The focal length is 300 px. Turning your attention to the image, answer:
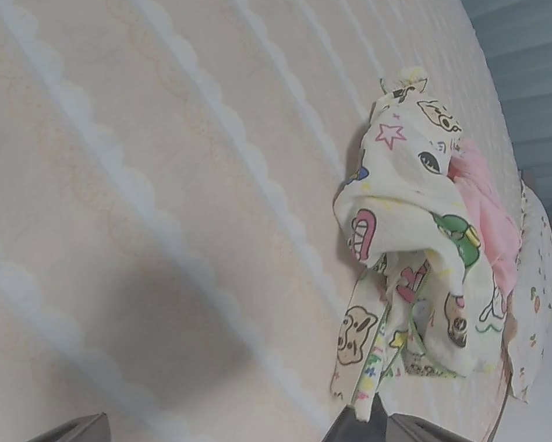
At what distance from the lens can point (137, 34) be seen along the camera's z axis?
15.7cm

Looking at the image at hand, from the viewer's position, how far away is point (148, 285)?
148mm

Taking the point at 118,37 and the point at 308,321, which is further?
the point at 308,321

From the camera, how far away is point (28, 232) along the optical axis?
4.41 inches

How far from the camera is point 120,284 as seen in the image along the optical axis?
0.138 m

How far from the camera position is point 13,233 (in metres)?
0.108

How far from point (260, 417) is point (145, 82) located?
228 millimetres

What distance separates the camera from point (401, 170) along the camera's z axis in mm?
223

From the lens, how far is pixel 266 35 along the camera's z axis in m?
0.223

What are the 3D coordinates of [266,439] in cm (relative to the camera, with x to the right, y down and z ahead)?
(-0.4, 15.9, 18.5)

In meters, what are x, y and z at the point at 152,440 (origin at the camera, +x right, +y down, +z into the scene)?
(-0.069, 0.123, 0.133)

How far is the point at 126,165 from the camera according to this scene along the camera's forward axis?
14.8 cm

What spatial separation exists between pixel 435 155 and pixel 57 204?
260mm

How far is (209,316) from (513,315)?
2.761 feet

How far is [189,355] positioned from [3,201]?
0.127 meters

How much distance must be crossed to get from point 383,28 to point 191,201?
35.6cm

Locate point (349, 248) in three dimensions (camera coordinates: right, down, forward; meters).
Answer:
(0.064, 0.023, 0.262)

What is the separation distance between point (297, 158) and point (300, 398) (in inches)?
7.29

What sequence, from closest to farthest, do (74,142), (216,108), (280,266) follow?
(74,142) < (216,108) < (280,266)

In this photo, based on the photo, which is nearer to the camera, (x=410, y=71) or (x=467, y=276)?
(x=467, y=276)

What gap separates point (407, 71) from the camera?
308 millimetres

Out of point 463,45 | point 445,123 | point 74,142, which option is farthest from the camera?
point 463,45

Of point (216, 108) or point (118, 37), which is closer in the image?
point (118, 37)
